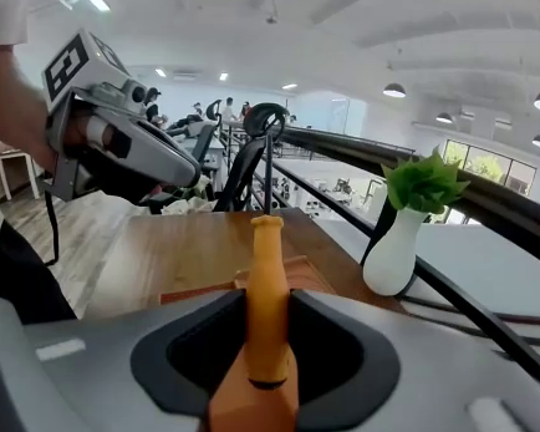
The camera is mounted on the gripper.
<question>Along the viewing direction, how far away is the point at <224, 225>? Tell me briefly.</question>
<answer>Maybe 22.1 in.</answer>
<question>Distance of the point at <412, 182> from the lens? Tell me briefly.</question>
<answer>Depth: 10.2 in.</answer>
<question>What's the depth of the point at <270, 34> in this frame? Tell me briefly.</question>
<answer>Around 124.9 in.</answer>
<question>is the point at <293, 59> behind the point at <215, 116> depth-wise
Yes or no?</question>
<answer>Yes</answer>
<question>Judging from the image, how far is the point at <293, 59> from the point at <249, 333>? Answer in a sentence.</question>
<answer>The distance is about 207.0 in.</answer>
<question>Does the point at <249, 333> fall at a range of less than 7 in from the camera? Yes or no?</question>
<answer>Yes</answer>
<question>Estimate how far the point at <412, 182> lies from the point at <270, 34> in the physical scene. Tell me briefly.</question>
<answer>Around 196.3 in, point to point.</answer>
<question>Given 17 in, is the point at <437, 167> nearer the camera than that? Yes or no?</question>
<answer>Yes</answer>
